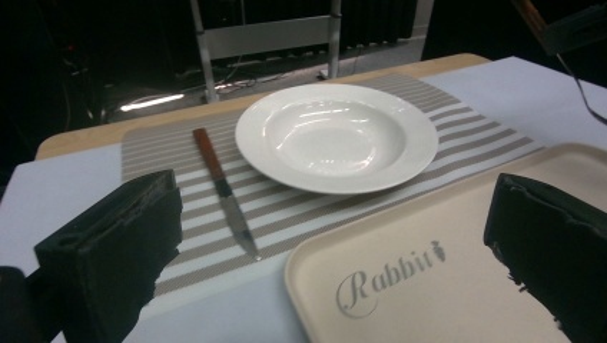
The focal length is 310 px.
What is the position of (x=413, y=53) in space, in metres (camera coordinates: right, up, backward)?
(0.861, 0.934, -2.438)

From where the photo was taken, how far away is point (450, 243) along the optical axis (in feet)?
0.838

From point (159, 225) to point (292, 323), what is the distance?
0.526ft

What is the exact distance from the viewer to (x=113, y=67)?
1.685 m

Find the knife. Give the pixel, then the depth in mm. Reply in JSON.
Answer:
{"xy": [225, 193], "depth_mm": 301}

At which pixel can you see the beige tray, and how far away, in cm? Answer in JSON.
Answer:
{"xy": [430, 285], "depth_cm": 22.7}

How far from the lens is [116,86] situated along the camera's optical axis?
176.5 cm

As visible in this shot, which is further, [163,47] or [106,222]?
[163,47]

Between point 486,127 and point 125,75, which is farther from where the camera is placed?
point 125,75

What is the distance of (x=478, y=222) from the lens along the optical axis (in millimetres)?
273

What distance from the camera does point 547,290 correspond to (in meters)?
0.071

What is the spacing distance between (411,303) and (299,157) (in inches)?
7.13

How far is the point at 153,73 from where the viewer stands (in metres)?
1.621

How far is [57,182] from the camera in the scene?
321 millimetres

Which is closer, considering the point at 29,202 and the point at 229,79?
the point at 29,202

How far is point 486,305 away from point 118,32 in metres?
1.852

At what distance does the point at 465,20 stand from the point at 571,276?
1.493 m

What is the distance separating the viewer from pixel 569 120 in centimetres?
41.0

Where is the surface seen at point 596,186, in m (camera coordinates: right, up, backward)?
(0.293, -0.015, -0.309)
